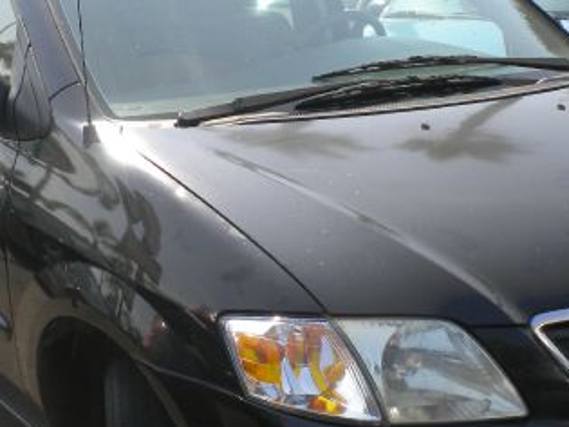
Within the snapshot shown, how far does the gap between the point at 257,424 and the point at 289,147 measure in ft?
2.63

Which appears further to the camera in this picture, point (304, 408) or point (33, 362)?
point (33, 362)

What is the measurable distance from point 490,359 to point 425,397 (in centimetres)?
14

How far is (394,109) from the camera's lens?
3.52 m

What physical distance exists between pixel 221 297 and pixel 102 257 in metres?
0.43

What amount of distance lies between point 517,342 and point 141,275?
2.68 feet

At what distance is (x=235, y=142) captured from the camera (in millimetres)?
3253

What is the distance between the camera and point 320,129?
11.0 ft

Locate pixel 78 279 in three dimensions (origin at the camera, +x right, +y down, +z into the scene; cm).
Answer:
(-47, 15, 316)

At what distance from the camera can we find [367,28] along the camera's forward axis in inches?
163

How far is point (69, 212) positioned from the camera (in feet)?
10.7

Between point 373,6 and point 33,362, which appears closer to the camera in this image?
point 33,362

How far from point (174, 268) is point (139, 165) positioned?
0.36 meters

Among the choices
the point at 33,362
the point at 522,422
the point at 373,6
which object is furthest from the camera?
the point at 373,6

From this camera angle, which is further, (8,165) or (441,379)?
(8,165)

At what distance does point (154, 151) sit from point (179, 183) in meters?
0.19

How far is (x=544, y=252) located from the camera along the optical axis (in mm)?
2803

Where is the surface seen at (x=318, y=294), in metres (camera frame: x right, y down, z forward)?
(0.07, 0.16, 2.71)

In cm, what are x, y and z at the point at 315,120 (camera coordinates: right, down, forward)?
(8, -23, 343)

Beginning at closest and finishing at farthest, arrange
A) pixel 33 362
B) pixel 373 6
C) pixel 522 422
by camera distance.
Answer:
pixel 522 422
pixel 33 362
pixel 373 6

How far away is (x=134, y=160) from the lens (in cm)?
317

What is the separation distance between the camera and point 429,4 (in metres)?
4.42

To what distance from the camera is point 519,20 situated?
4.34 m
